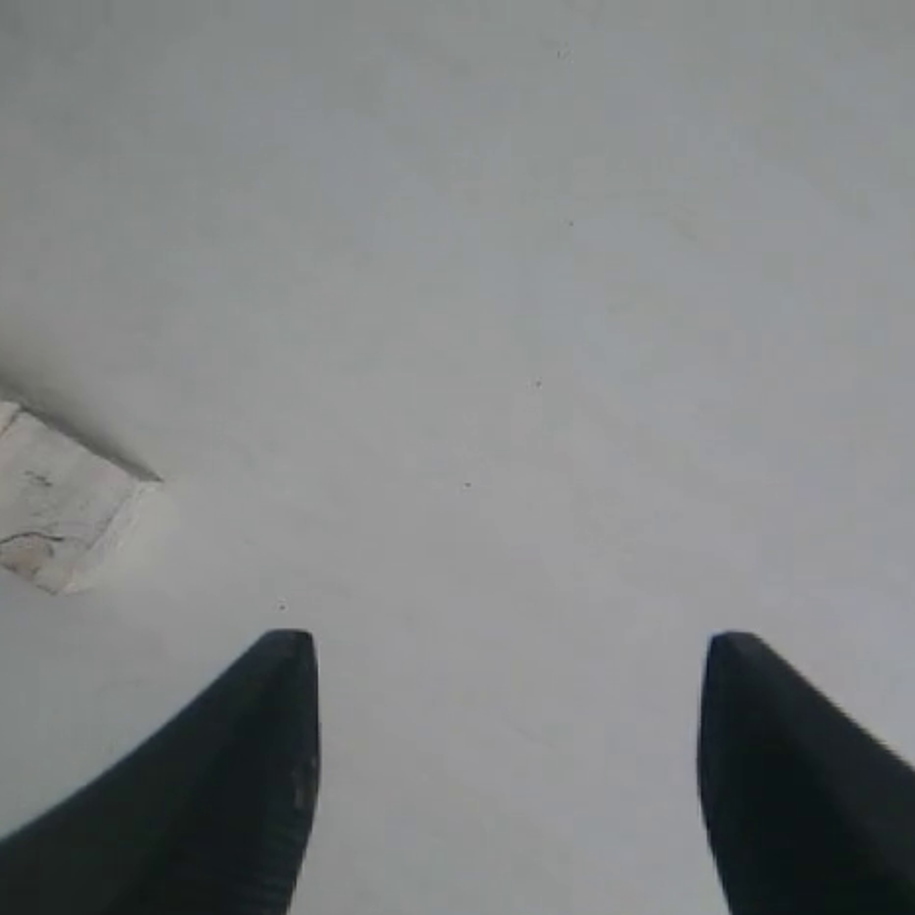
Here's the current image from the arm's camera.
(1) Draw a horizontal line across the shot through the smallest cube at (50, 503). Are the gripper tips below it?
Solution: yes
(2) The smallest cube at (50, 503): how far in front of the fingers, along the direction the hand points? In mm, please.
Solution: 152
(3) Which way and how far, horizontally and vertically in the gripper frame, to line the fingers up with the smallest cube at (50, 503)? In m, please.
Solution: 0.128 left, then 0.043 down
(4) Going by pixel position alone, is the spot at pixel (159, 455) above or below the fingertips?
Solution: above
